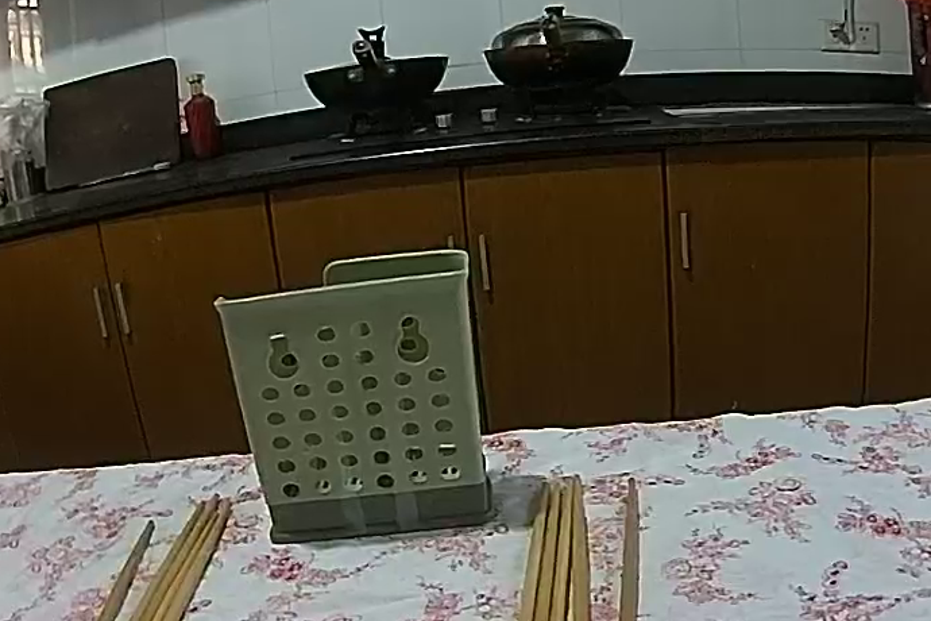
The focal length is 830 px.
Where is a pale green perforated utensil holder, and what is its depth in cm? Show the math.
Pixel: (369, 402)
Edges: (242, 411), (480, 384)
Span in the image = √((480 − 242)² + (411 − 384)²) = 240 px
Real span ≈ 13.1 cm
Distance from the camera = focal length × real span / span in the image = 830 × 13.1 / 240 = 45.3 cm
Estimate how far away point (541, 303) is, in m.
1.603
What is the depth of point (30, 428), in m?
1.640
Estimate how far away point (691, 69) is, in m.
1.964
